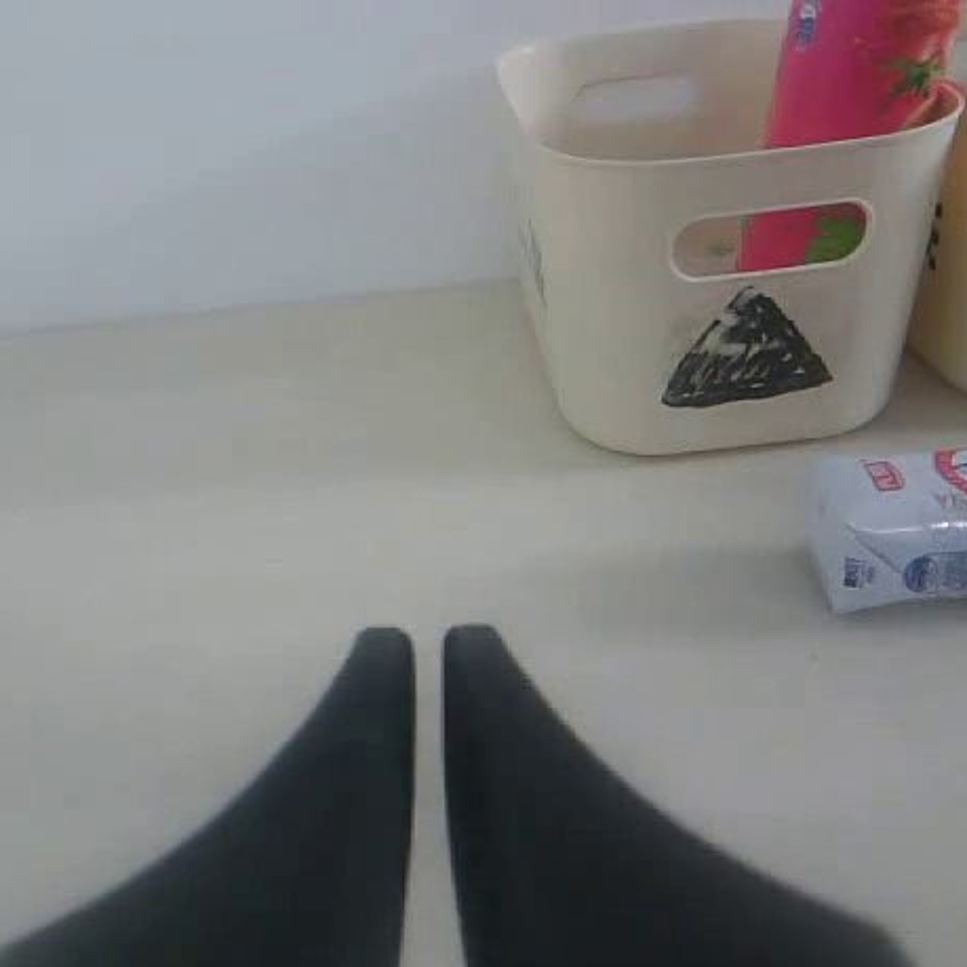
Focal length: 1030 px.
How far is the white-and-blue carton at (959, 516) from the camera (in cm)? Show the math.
Actual span ~ 5.2 cm
Edges: (954, 449), (966, 596)
Span in pixels = sqrt((966 - 954)**2 + (596 - 449)**2) = 147 px
Distance from the camera = focal length * actual span / span in pixels = 1030 * 5.2 / 147 = 36.4 cm
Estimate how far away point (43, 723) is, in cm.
38.5
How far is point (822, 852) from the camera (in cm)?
30.6
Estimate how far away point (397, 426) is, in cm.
54.1
